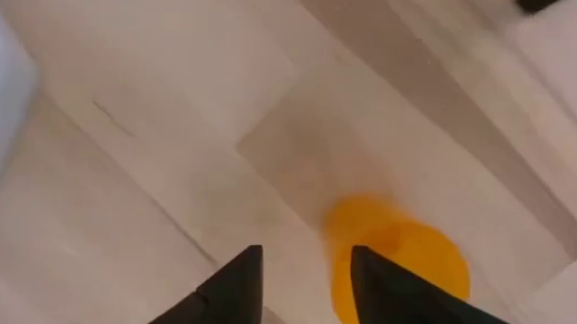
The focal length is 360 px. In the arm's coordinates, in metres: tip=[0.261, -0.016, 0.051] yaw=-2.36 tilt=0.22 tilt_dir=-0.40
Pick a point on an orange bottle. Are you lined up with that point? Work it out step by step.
Orange bottle: pixel (364, 222)
Spot straight below the gripper: (311, 214)
Offset right in the picture: about 0.026 m
Offset up in the picture: about -0.003 m
Picture right, in the arm's axes = (cos(yaw), sin(yaw)) = (cos(-2.36), sin(-2.36)) = (-0.710, -0.704)
Picture up, in the arm's axes = (-sin(yaw), cos(yaw)) = (0.704, -0.710)
Move = offset right * picture right + offset up * picture up = 0.026 * (-0.710, -0.704) + (-0.003) * (0.704, -0.710) = (-0.021, -0.016) m
Target = tip + move = (0.261, -0.016) + (-0.021, -0.016) = (0.240, -0.032) m
Distance to move = sqrt((-0.021)^2 + (-0.016)^2) = 0.026 m
Lined up (within 0.02 m)? 0.026 >= 0.02, so no
